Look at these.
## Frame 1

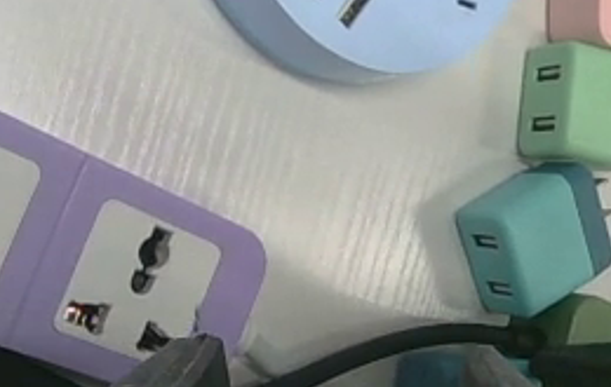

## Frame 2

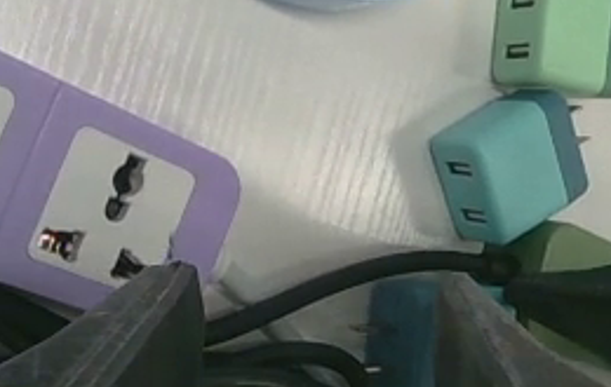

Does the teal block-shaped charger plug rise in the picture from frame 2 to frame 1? No.
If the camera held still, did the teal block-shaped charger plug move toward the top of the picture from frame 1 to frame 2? Yes.
